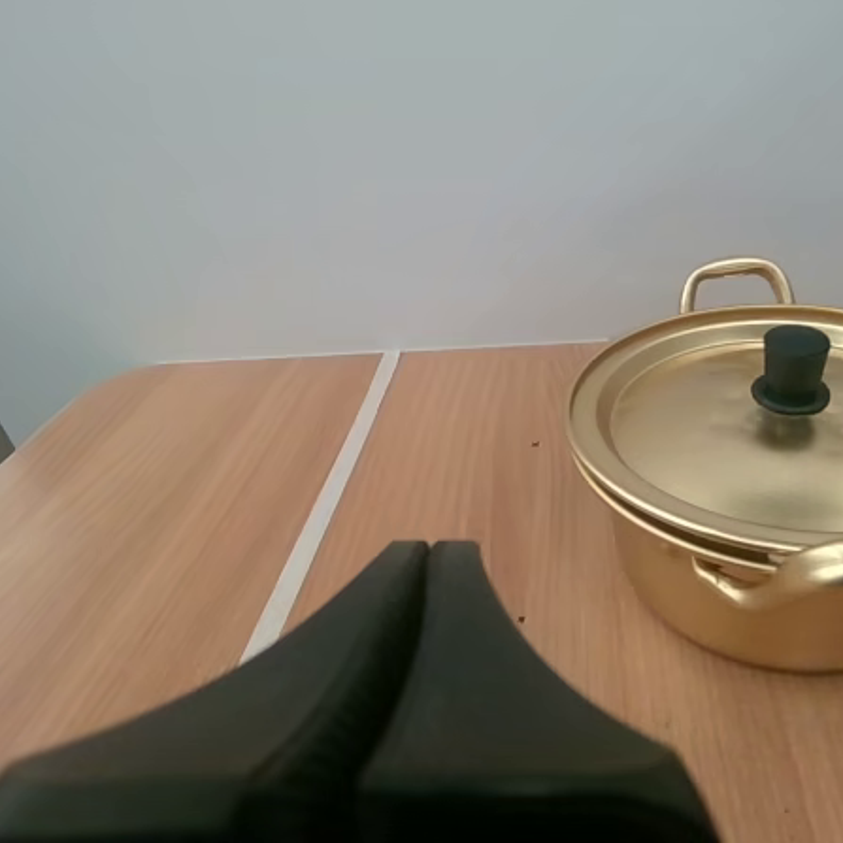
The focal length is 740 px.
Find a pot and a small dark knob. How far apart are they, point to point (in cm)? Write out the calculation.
Pot: pixel (819, 474), depth ≈ 23.8 cm
Small dark knob: pixel (793, 389), depth ≈ 26.3 cm
Gap in the image plane ≈ 2.8 cm
Depth gap = 26.3 − 23.8 = 2.5 cm
Distance = √(gap in the image plane² + depth gap²) = √(2.8² + 2.5²) = 3.8 cm
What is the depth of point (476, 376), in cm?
47.1
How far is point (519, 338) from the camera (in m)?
0.50
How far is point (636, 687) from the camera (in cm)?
26.0
